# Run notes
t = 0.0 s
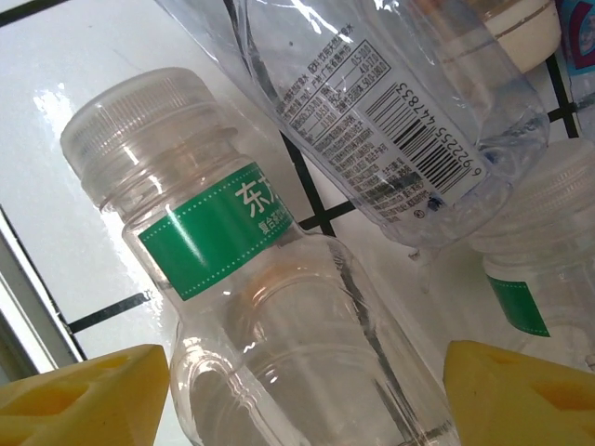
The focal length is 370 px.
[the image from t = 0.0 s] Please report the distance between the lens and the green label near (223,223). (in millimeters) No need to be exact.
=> roughly 82 millimeters
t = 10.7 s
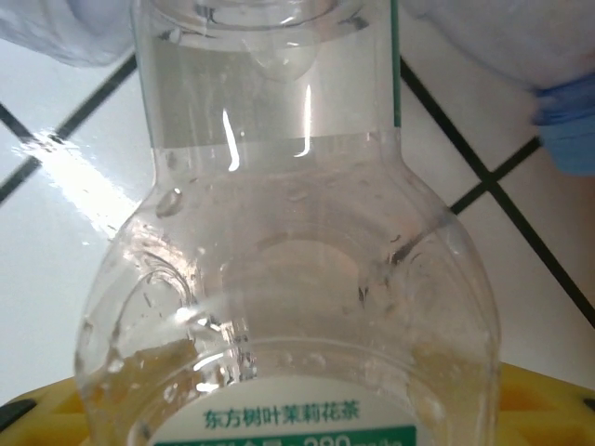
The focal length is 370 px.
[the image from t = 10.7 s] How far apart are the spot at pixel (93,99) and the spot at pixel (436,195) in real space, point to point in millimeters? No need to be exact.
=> roughly 110 millimeters
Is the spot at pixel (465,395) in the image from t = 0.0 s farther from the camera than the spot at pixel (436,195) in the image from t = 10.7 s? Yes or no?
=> no
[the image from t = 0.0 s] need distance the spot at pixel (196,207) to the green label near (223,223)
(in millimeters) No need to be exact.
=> roughly 7 millimeters
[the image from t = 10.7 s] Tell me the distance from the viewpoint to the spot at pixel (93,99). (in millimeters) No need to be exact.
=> roughly 109 millimeters
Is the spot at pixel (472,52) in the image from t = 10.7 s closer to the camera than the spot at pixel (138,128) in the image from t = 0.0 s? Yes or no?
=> no
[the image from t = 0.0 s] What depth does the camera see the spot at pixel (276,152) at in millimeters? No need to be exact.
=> roughly 128 millimeters
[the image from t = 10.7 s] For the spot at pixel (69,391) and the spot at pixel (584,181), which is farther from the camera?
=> the spot at pixel (584,181)
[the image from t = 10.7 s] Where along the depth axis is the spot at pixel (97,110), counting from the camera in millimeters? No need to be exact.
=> roughly 110 millimeters
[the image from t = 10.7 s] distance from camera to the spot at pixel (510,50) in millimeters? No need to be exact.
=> roughly 109 millimeters
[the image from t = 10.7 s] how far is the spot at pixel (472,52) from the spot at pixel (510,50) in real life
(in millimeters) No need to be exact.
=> roughly 12 millimeters
